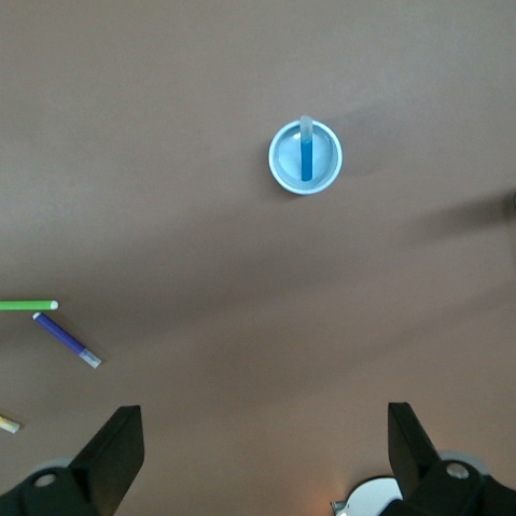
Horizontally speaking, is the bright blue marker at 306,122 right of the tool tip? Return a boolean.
true
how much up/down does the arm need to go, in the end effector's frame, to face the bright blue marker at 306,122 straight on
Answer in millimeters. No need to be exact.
up 181
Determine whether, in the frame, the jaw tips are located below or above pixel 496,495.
above
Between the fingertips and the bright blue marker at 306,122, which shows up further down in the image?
the fingertips
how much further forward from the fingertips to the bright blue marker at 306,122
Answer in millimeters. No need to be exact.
347
